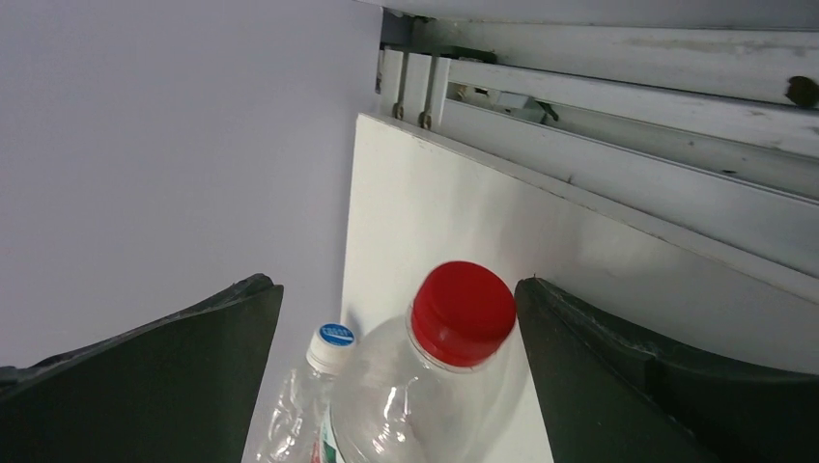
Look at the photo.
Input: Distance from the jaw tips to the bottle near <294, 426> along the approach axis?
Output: 0.5cm
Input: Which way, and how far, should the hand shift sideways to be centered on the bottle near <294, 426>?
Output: Left: 8.0cm
